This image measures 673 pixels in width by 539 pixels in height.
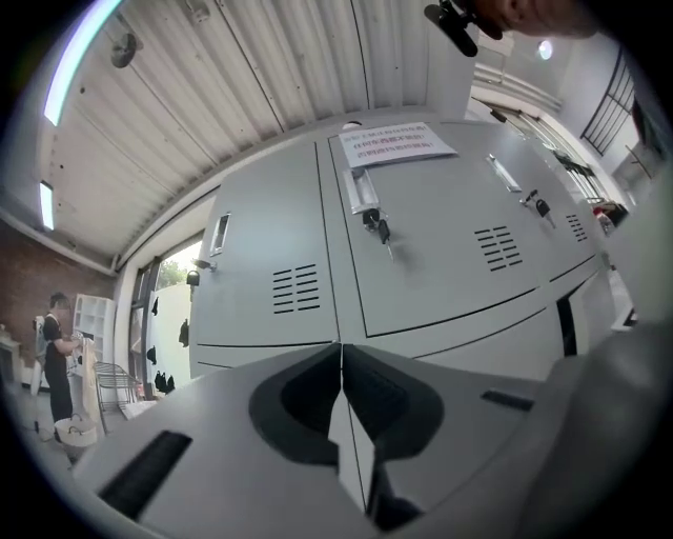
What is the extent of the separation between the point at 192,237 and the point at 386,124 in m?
2.269

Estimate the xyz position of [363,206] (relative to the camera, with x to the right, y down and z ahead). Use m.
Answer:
(0.036, -0.092, 0.221)

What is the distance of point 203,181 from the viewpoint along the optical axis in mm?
1112

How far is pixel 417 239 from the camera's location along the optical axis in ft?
0.621

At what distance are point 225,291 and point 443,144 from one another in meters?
0.495

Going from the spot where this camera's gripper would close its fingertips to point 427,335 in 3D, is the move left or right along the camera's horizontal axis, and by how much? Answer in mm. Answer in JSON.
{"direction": "right", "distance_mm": 88}

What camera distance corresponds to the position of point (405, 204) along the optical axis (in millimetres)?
210

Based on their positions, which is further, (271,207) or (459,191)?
(271,207)

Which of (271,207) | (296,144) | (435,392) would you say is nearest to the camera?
(435,392)

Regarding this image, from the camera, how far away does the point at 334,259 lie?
0.671 feet

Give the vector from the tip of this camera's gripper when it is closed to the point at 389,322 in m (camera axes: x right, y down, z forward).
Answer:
(0.048, 0.005, 0.055)

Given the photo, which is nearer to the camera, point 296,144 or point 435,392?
point 435,392

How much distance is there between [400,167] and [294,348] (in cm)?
32.1

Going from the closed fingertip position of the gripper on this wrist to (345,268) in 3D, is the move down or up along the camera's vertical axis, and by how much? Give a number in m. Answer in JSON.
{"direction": "up", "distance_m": 0.054}

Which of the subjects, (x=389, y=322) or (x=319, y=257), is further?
(x=319, y=257)

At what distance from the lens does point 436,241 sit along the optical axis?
0.600 feet

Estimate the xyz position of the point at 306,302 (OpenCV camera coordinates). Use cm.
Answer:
(-4.0, 4.1, 19.3)

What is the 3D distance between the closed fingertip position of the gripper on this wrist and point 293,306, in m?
0.106

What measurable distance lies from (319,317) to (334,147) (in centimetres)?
33.7

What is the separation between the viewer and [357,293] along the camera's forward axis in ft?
0.603

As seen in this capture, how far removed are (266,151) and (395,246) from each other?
4.555 ft

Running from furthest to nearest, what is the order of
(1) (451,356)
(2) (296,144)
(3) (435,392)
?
(2) (296,144), (1) (451,356), (3) (435,392)

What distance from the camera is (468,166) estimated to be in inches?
8.32

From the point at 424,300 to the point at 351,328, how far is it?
0.088m

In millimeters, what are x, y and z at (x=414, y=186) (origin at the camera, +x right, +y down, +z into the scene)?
(120, -130, 217)

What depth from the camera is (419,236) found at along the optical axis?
0.624 ft

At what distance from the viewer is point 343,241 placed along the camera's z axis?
211 millimetres
